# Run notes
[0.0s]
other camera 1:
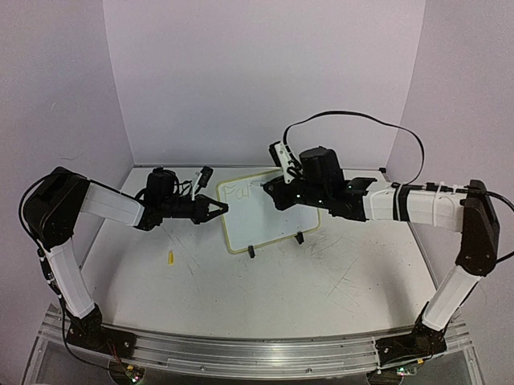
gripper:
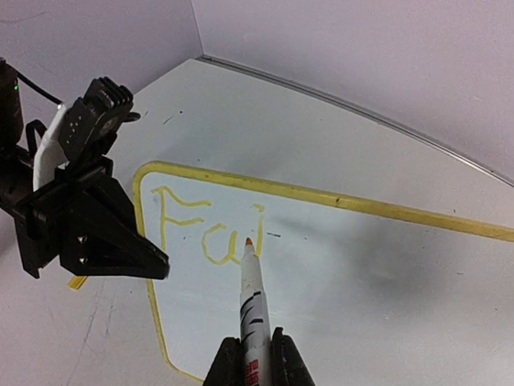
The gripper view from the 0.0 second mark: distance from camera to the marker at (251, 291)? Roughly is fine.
11 cm

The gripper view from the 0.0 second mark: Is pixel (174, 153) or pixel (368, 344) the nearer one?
pixel (368, 344)

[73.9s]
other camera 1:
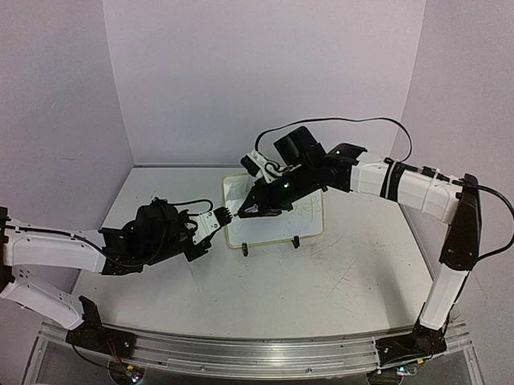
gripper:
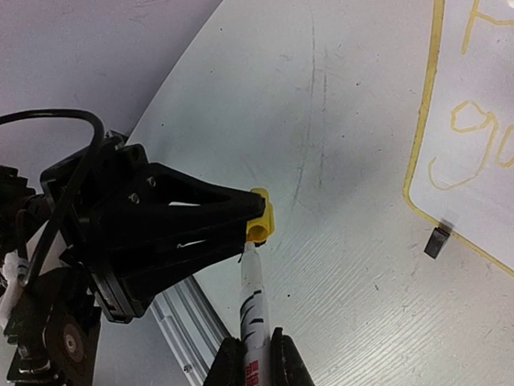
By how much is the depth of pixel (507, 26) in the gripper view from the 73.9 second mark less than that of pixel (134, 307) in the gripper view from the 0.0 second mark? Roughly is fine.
24 cm

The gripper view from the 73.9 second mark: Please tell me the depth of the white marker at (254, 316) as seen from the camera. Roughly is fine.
10 cm

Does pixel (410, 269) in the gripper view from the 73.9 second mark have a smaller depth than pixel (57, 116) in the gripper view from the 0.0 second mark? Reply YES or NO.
NO

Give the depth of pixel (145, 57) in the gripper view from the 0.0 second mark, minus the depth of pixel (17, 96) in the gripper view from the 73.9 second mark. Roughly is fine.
22 cm

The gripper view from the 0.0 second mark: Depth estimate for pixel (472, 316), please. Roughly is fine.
15 cm

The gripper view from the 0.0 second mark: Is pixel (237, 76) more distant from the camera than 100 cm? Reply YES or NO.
NO

